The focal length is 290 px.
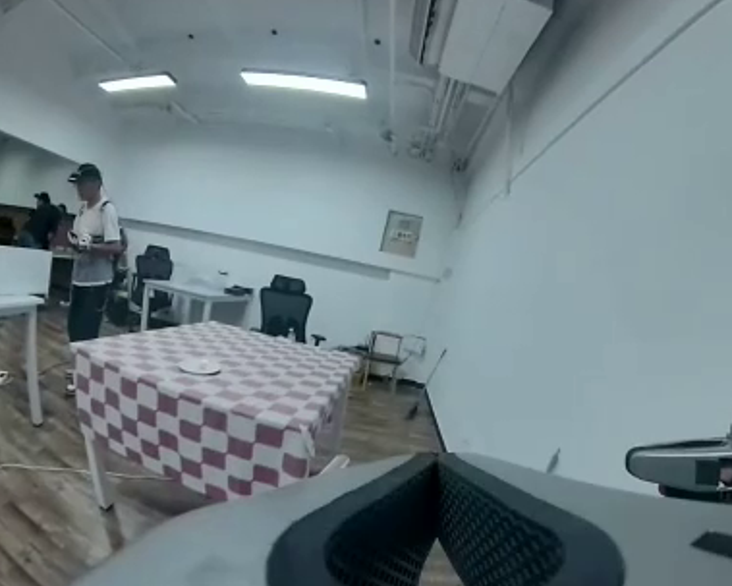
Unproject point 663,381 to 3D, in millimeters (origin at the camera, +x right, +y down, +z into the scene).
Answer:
(646, 193, 419)

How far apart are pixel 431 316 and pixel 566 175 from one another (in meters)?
2.61

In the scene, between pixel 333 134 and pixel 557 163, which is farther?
pixel 333 134

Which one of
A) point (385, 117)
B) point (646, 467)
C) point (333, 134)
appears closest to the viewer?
point (646, 467)

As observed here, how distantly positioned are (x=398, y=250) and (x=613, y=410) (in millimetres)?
3246

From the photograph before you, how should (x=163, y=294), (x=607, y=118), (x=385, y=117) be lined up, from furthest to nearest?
1. (x=163, y=294)
2. (x=385, y=117)
3. (x=607, y=118)

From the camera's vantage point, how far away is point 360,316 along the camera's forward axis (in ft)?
12.22

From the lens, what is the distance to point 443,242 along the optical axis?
3.63m

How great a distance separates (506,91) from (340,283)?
2.75 meters

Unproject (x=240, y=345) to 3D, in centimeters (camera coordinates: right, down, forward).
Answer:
(-64.9, 25.8, 147.9)

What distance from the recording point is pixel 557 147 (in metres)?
1.23

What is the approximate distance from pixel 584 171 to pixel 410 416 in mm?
2501

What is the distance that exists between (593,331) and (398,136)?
3.39m

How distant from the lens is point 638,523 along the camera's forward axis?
3.6 centimetres

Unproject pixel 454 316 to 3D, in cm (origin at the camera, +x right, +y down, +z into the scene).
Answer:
(86.2, 22.4, 274.6)

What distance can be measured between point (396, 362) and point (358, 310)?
86.2cm

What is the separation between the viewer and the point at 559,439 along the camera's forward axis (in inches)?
29.17

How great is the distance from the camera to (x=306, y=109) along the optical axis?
337.8 cm

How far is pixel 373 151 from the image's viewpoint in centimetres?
370.5

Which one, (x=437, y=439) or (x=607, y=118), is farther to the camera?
(x=437, y=439)

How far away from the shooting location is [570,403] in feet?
2.44

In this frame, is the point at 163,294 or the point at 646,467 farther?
the point at 163,294

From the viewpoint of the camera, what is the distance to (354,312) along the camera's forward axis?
3730 mm
